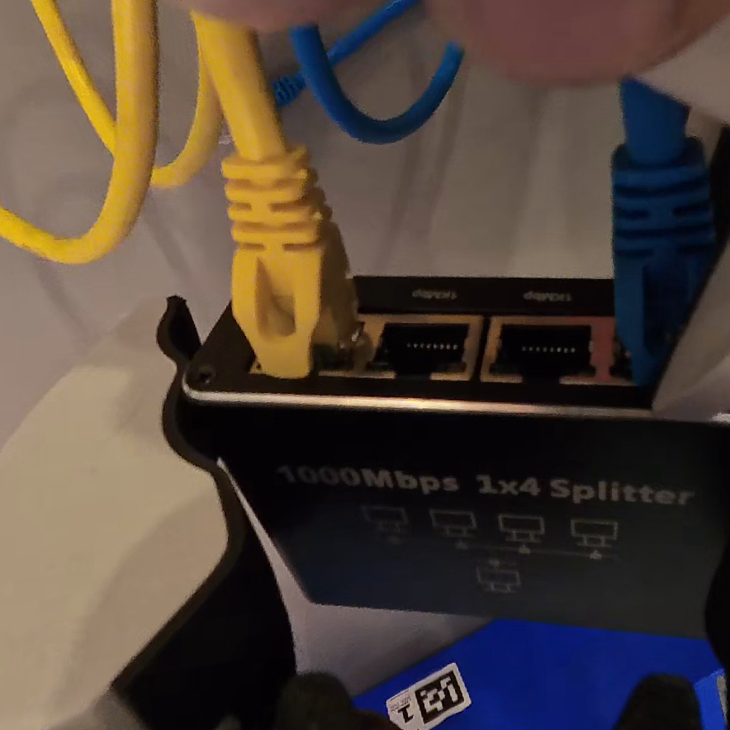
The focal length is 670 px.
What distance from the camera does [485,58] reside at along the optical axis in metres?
0.041

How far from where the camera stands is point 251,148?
3.21 inches

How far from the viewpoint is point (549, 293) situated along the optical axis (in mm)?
98

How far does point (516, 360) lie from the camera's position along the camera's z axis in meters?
0.091

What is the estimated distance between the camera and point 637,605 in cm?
10.6
